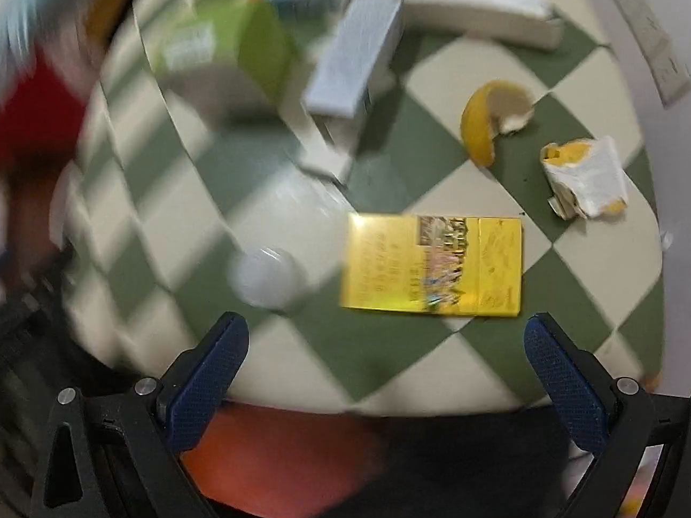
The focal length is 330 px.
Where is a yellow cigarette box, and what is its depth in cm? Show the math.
Position in the image: (452, 266)
Edges: (346, 262), (521, 267)
Apparent size = √((521 - 346)² + (267 - 262)²) = 175 px
Physical size ≈ 9.5 cm
Depth = focal length · physical size / apparent size = 330 · 9.5 / 175 = 17.9 cm
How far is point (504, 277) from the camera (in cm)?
16.3
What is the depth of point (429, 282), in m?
0.168
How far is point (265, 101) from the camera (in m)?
0.189
